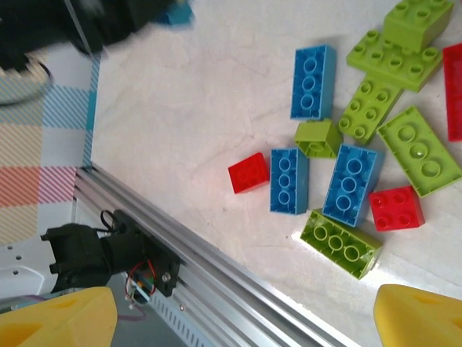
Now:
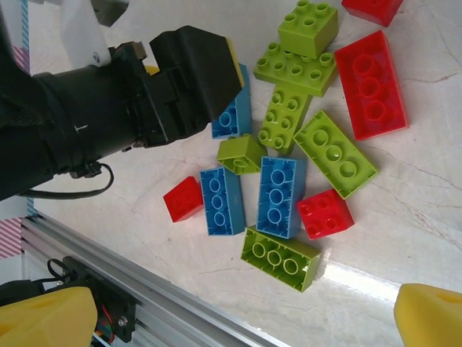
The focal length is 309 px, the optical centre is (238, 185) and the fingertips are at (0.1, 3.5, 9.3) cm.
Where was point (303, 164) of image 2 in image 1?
[381, 157]
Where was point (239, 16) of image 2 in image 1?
out of view
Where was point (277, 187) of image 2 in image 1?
[351, 175]
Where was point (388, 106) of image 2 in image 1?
out of view
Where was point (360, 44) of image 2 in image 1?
out of view
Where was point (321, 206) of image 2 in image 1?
[396, 201]
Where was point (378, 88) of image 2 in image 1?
out of view
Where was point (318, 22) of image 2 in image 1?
[432, 15]
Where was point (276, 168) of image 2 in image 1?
[353, 157]
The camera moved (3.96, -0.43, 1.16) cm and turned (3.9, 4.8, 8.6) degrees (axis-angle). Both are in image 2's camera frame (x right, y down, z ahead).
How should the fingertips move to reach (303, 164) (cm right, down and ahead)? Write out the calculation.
Same point in image 1: (381, 157)
Lens distortion: small
With the camera's turn undone = (381, 157) rotated by (-3.9, -4.8, -8.6) degrees = (346, 160)
Disparity in x = 346 − 303 = 43 px
Pixels from centre = 346 − 238 = 108 px
Depth = (focal length × move right − pixels from centre × move ahead) ÷ disparity = (309 × 3.96 − 108 × 1.16) ÷ 43 = (1223.64 − 125.28) ÷ 43 = 1098.36 ÷ 43 = 25.5 cm
Right of the camera = (x − centre x) × depth ÷ focal length = (303 − 238) × 25.5 ÷ 309 = 5.4 cm
Down from the camera = (y − centre y) × depth ÷ focal length = (164 − 185) × 25.5 ÷ 309 = -1.7 cm
Offset = (right, down, depth) − fingertips = (5.4, -1.7, 25.5) − (0.1, 3.5, 9.3) = (5.3, -5.2, 16.2) cm
Is that point where the fingertips would close? no
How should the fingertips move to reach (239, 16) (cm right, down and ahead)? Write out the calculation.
Same point in image 1: out of view, so can't triangulate
Depth ≈ 28.2 cm
Right of the camera ≈ 0.1 cm
Down from the camera ≈ -15.6 cm
Offset = (right, down, depth) − fingertips = (0.1, -15.6, 28.2) − (0.1, 3.5, 9.3) = (0.0, -19.1, 18.9) cm
Is that point where the fingertips would close? no
